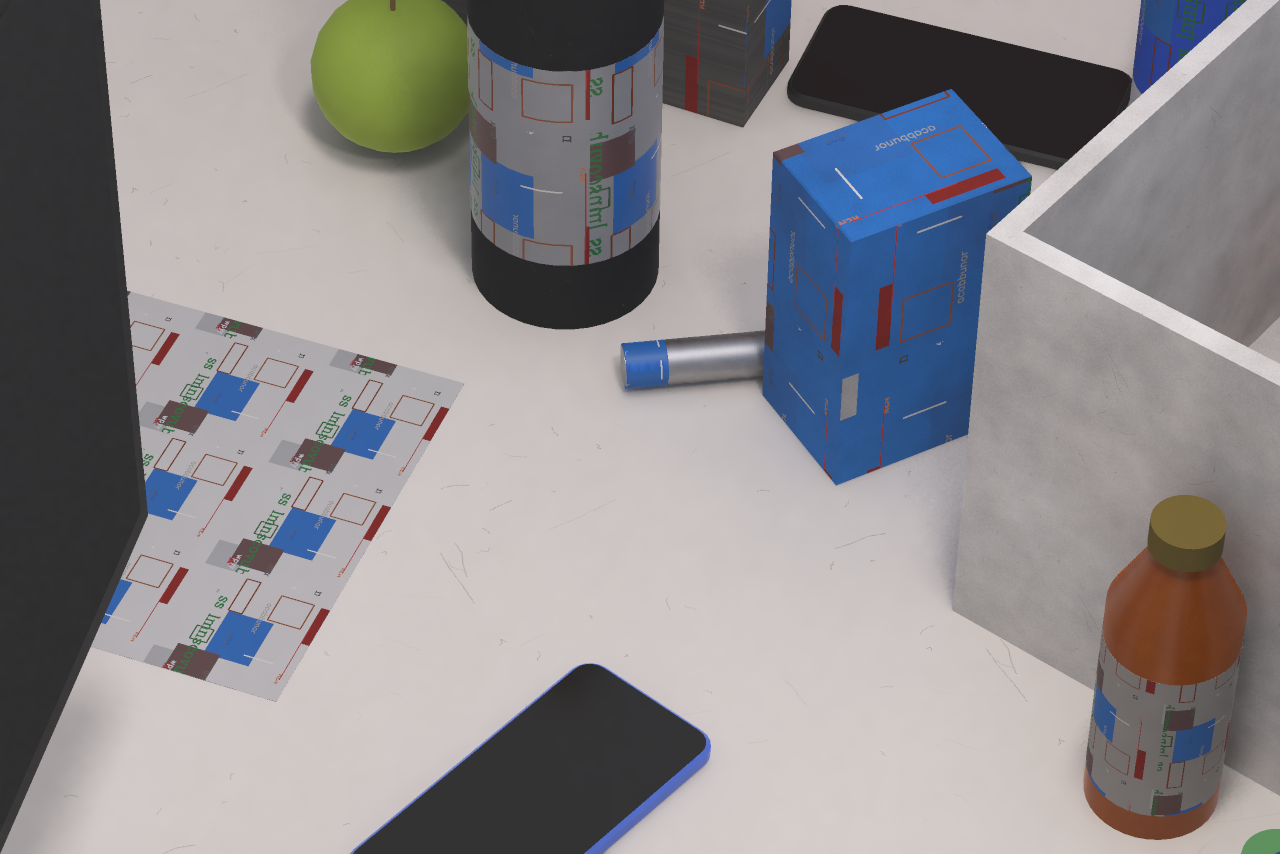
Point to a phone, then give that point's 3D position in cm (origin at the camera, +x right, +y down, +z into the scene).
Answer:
[981, 70], at (16.8, -17.5, 217.4)

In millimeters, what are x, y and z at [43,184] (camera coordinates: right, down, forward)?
(-211, -86, 1566)

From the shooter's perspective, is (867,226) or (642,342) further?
(642,342)

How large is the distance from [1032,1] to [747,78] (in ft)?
0.584

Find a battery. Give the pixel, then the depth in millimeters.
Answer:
[692, 359], 2010 millimeters

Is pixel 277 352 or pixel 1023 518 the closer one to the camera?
pixel 1023 518

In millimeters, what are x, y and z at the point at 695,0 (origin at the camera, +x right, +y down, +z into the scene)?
(26, -204, 2111)

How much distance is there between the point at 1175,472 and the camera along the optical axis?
1.778 meters

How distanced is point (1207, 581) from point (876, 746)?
7.41 inches

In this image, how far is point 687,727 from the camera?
6.114 feet

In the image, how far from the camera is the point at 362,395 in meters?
2.016

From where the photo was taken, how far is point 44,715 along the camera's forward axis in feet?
5.517

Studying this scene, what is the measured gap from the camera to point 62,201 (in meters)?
1.592

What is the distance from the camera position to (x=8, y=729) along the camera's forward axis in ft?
5.372

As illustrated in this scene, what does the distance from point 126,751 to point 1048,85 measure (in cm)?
59.9

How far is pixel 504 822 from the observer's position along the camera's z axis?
1.825 meters

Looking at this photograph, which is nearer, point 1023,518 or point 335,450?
point 1023,518

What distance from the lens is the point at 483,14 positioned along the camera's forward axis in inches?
76.45

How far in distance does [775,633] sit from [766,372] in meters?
0.146
